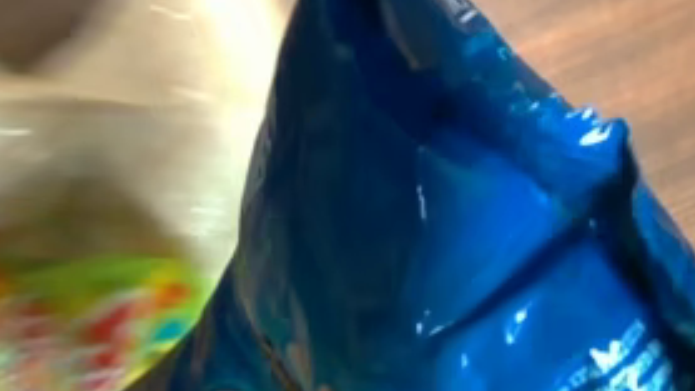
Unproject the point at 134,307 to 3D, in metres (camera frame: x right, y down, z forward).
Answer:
(-0.063, 0.033, 0.246)

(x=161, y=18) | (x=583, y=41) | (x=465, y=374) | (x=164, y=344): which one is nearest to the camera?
(x=465, y=374)

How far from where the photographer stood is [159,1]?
22.7 centimetres

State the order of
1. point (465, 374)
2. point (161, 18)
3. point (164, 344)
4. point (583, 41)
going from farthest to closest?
point (583, 41) → point (164, 344) → point (161, 18) → point (465, 374)

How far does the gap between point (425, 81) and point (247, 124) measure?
0.562 ft

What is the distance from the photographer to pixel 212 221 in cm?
25.2

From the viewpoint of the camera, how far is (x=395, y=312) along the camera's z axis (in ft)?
0.240

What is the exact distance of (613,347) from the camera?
7.2cm

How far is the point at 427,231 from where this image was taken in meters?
0.072

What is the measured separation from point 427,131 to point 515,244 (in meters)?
0.013

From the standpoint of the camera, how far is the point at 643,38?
30.8 cm

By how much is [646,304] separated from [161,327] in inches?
7.79

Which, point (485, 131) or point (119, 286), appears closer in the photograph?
point (485, 131)

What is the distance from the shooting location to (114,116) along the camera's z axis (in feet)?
0.777

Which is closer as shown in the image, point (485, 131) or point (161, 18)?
point (485, 131)

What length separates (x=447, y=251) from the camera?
0.072m

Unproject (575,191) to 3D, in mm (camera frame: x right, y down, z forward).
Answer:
(21, 0, 73)

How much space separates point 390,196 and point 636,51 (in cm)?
26.4

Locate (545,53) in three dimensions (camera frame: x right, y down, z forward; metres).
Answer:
(0.075, -0.054, 0.303)

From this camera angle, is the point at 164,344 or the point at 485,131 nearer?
the point at 485,131

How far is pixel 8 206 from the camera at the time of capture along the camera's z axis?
9.85 inches

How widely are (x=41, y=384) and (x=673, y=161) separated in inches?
9.68

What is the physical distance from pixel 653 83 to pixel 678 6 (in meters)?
0.031
